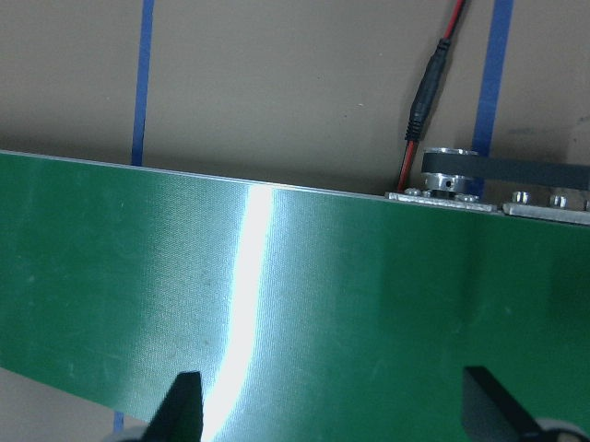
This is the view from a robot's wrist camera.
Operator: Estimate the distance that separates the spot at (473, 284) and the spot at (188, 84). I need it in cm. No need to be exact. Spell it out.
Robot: twenty-three centimetres
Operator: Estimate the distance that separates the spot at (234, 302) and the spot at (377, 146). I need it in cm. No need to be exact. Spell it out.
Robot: thirteen centimetres
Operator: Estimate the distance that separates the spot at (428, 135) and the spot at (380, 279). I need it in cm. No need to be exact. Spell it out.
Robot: ten centimetres
